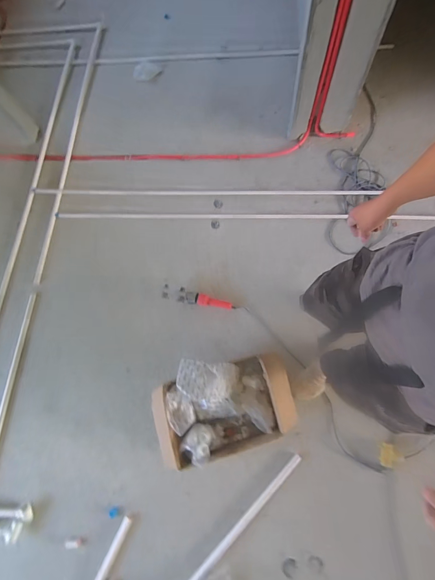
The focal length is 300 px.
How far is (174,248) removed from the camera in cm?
160.7

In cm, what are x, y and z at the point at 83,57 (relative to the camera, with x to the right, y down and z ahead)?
(-92.5, -164.0, 198.6)

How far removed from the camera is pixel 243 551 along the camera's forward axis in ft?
4.26

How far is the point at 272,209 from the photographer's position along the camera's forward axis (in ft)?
5.15

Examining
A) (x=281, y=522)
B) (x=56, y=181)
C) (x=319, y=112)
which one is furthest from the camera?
(x=56, y=181)

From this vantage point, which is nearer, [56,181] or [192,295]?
[192,295]

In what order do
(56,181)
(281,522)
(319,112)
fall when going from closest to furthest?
(281,522), (319,112), (56,181)

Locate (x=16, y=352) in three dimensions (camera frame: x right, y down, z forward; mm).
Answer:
(-966, 279, 1610)

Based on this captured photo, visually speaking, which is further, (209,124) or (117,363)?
(209,124)

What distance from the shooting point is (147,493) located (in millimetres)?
1380

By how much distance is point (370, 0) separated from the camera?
0.97 m

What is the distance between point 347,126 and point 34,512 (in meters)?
2.38

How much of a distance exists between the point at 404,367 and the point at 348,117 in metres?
1.49

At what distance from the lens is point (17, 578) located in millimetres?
1355

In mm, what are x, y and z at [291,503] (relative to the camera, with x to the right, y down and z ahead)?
(314, 847, 1341)

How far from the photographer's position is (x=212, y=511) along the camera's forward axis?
1336 mm

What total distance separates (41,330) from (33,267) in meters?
0.35

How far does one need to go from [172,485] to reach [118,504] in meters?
0.22

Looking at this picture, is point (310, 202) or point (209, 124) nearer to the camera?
point (310, 202)

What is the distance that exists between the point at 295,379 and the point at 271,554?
639 mm

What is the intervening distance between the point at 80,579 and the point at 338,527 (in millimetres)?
1009

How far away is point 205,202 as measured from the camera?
5.309ft

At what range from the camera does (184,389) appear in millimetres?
1192
